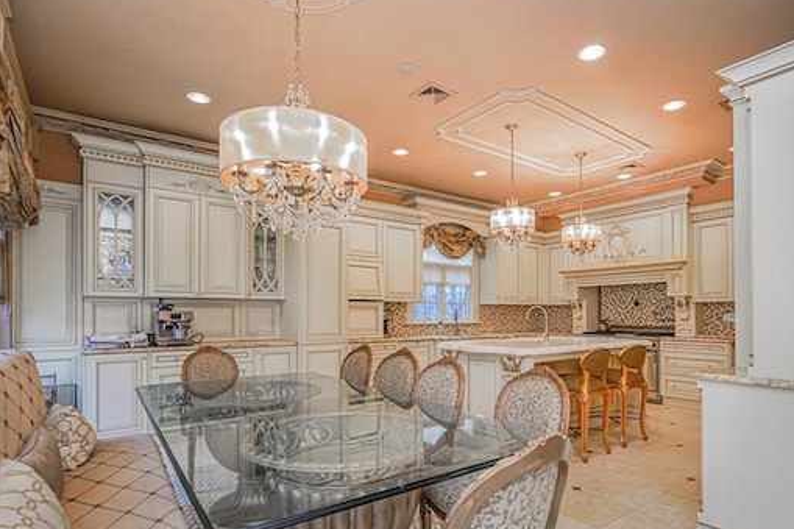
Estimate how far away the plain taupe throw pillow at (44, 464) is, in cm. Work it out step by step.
Opposite edges: (16, 456), (62, 496)
True size ≈ 22.8 cm
Size in the image = √((62 − 16)² + (496 − 456)²) = 61 px
Focal length ≈ 460 px
Distance from the camera = focal length × true size ÷ size in the image = 460 × 22.8 ÷ 61 = 171.9 cm
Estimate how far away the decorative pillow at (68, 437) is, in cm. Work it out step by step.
Opposite edges: (55, 404), (79, 467)
True size ≈ 33.2 cm
Size in the image = √((79 − 55)² + (467 − 404)²) = 67 px
Distance from the camera = focal length × true size ÷ size in the image = 460 × 33.2 ÷ 67 = 227.9 cm
